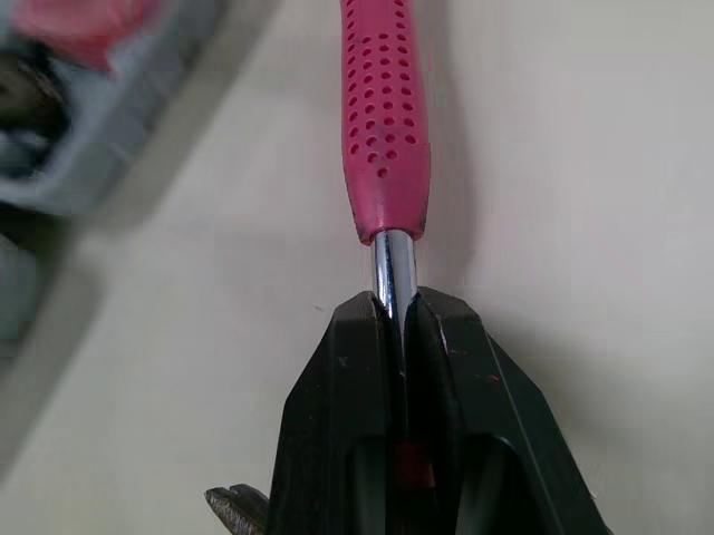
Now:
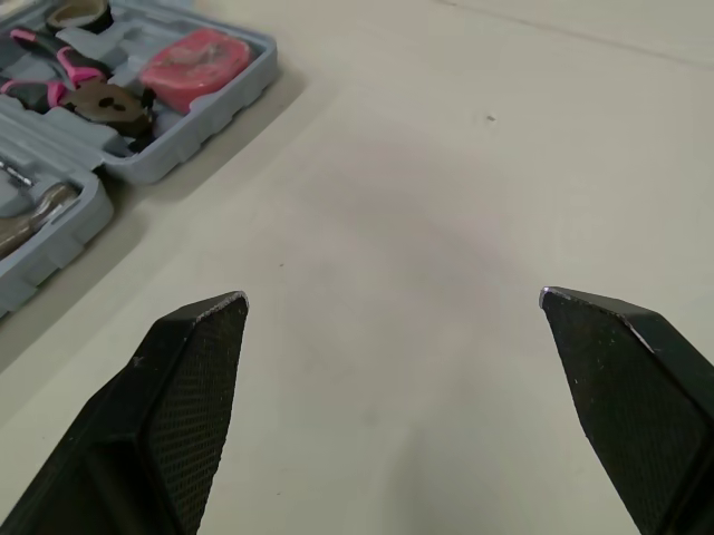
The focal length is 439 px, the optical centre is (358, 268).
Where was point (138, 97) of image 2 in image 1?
[25, 59]
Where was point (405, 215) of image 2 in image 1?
[520, 189]
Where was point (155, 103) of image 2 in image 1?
[55, 62]
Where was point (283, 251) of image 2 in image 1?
[333, 292]
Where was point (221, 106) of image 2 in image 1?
[160, 49]
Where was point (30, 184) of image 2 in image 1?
out of view
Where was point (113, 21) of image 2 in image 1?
out of view
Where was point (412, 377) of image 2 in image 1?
[624, 504]
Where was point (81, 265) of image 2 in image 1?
[20, 374]
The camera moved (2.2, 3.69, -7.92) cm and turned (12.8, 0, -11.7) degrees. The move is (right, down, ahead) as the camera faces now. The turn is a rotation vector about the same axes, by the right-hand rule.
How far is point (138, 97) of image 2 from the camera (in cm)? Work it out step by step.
In image 1: (25, 59)
Lens distortion: small
Without the rotation = (25, 59) rotated by (-12.8, 0, 11.7) degrees = (90, 113)
Shift in x = 90 − 138 = -48 px
Pixels from centre = 90 − 358 = -268 px
Depth = (focal length × move right − pixels from centre × move ahead) ÷ shift = (439 × 2.2 − (-268) × (-7.92)) ÷ (-48) = (965.8 − 2122.56) ÷ (-48) = -1156.76 ÷ (-48) = 24.1 cm
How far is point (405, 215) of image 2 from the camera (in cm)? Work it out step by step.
In image 1: (520, 189)
Lens distortion: small
Without the rotation = (520, 189) rotated by (-12.8, 0, 11.7) degrees = (522, 321)
Shift in x = 522 − 405 = 117 px
Pixels from centre = 522 − 358 = 164 px
Depth = (focal length × move right − pixels from centre × move ahead) ÷ shift = (439 × 2.2 − 164 × (-7.92)) ÷ 117 = (965.8 − (-1298.88)) ÷ 117 = 2264.68 ÷ 117 = 19.4 cm
